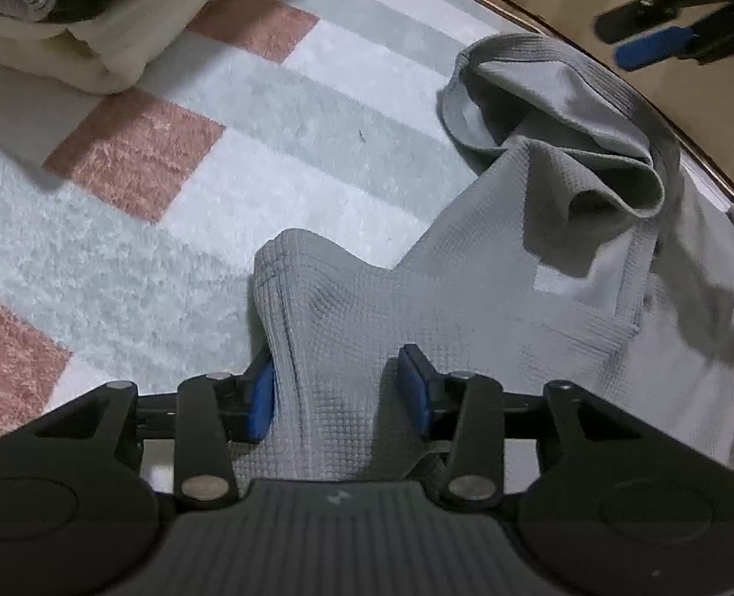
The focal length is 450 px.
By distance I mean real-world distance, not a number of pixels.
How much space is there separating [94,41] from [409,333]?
180 mm

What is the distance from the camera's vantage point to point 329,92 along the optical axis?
0.780 feet

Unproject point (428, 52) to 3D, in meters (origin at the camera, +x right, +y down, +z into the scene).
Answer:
(0.047, -0.176, 0.292)

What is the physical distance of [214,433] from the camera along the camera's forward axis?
0.079 m

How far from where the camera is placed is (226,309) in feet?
0.555

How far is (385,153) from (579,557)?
0.707ft

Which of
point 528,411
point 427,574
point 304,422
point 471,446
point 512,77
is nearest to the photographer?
point 427,574

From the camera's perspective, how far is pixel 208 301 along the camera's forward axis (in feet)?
0.550

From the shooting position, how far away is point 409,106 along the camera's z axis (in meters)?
0.256

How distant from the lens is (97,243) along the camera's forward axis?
0.158 meters

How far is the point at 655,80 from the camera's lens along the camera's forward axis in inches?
16.03

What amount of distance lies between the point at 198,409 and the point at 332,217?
0.132 meters

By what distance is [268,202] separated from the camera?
19.5 centimetres

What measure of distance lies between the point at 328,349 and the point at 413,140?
0.144m

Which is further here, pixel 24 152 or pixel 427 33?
pixel 427 33

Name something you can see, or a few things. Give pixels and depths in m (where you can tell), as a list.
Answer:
- checked mat (86, 215): 0.160 m
- grey waffle-knit garment (482, 301)

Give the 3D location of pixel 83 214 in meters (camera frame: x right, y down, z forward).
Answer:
(-0.117, -0.032, 0.160)

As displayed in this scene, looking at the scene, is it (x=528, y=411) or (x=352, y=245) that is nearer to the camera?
(x=528, y=411)
